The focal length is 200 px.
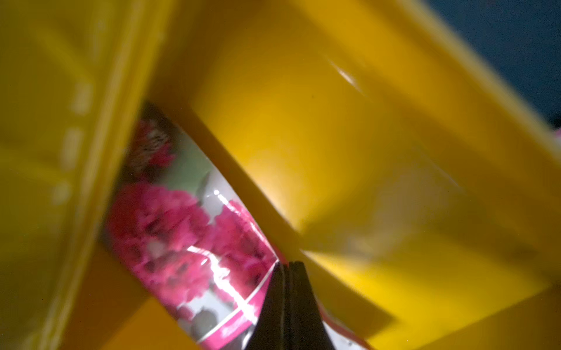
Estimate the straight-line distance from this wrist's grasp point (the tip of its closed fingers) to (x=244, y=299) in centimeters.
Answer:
2.7

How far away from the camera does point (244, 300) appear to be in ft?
0.330

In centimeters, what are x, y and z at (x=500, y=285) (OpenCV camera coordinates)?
(10.1, 5.1, 9.0)

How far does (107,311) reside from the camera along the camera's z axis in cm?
11.2

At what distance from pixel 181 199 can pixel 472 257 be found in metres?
0.141

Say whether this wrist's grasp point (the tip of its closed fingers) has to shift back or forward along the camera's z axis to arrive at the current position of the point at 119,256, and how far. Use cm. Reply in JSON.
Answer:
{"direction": "forward", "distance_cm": 1.9}

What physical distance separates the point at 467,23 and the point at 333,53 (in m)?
0.050

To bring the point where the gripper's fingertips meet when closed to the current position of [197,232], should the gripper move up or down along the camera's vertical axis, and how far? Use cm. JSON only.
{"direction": "up", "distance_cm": 1.9}

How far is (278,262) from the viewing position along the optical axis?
0.319ft

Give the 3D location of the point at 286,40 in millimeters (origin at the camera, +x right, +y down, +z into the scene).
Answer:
(3, -51, 86)

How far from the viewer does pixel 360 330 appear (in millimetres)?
114

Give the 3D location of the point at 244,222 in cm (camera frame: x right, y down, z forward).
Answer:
(-1.8, 2.7, 10.0)

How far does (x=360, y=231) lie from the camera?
10.0 cm

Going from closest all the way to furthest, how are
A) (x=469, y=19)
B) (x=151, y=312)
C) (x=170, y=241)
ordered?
(x=469, y=19) → (x=170, y=241) → (x=151, y=312)

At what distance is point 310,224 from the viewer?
0.106 meters

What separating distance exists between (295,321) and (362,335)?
77 millimetres

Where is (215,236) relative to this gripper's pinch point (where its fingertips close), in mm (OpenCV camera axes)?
(-38, -17, 6)

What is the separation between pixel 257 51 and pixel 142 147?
0.073 metres

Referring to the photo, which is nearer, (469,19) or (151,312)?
(469,19)

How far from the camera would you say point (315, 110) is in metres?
0.091

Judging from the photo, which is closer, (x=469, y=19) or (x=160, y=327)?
(x=469, y=19)

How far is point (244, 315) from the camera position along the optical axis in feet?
0.335

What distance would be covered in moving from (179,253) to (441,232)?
0.128 m

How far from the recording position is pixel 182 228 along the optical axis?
0.101m

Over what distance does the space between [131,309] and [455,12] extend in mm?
211

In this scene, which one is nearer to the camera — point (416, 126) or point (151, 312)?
point (416, 126)

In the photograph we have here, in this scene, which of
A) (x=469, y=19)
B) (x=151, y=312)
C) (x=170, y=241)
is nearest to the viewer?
(x=469, y=19)
